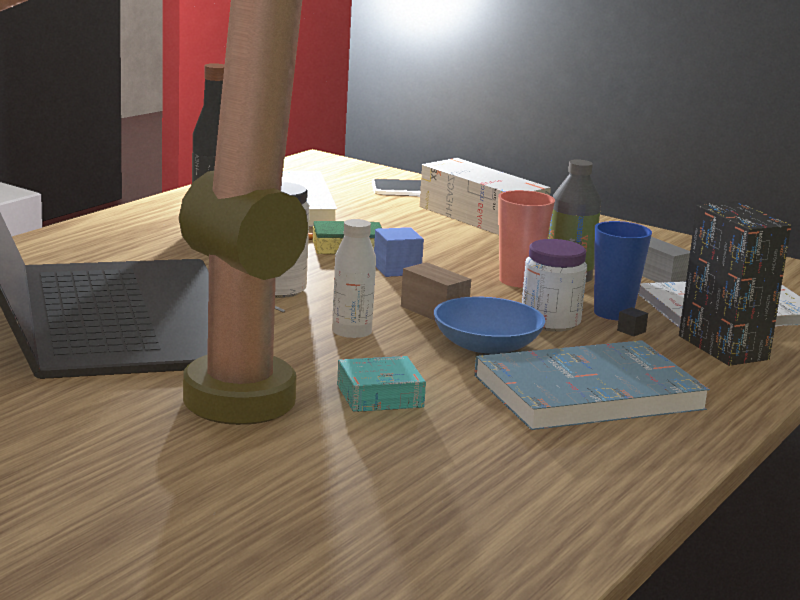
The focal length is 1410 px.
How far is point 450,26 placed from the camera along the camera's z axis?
2.34 m

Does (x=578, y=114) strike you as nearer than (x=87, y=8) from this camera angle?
Yes

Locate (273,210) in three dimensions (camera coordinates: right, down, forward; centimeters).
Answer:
(-11.8, -8.4, 132.3)

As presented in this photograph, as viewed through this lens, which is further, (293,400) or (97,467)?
(293,400)

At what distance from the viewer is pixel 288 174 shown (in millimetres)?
2154

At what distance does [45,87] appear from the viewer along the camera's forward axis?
411.8cm

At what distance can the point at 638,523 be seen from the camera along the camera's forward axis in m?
1.24

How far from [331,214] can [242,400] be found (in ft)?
2.21

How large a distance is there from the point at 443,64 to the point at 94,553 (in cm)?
140.0

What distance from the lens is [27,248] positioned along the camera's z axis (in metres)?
1.84

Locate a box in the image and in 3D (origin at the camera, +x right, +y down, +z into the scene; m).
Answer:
(469,191), at (0.100, -0.157, 2.041)

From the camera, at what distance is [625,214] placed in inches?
88.61

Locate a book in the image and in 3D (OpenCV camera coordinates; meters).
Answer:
(589,384), at (0.196, 0.088, 1.465)

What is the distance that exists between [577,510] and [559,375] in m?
0.25

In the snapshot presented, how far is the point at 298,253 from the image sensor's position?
136.1cm

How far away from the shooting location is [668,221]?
7.261 feet

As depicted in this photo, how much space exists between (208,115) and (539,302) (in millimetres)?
532

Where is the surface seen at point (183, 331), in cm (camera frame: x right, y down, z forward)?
(-24.0, 3.5, 156.8)

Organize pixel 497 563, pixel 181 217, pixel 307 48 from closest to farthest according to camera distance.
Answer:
pixel 497 563 < pixel 181 217 < pixel 307 48
